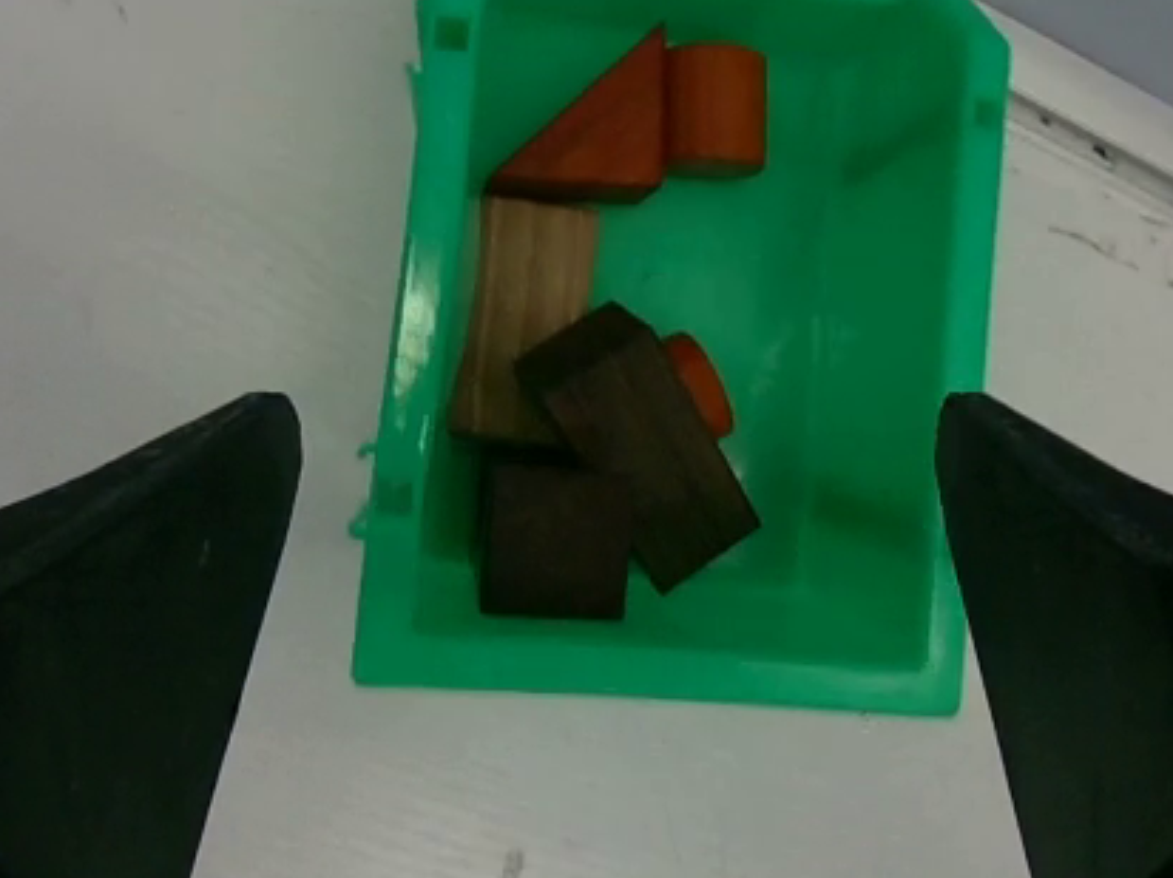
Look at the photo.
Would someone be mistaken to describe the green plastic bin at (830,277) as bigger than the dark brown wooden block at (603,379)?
no

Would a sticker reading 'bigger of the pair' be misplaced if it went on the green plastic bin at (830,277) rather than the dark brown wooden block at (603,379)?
no

